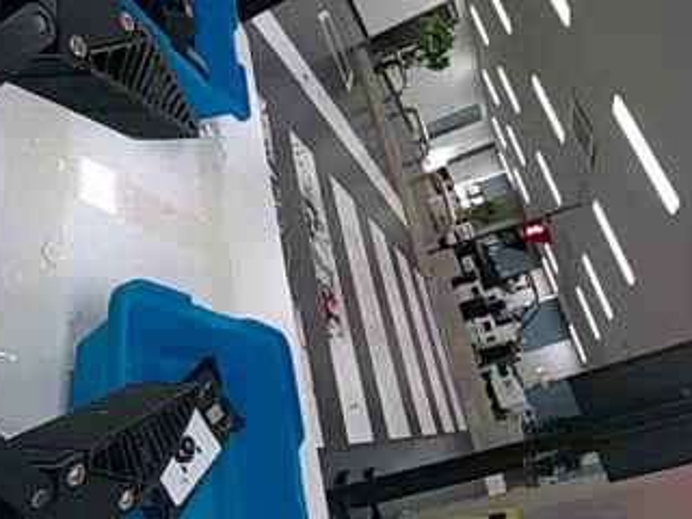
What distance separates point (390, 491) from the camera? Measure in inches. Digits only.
63.4

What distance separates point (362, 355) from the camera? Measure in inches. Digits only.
131.0

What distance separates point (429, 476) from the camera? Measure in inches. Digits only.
62.0

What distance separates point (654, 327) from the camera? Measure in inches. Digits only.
220.3

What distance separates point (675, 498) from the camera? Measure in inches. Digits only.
72.5

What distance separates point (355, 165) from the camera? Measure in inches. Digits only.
208.7

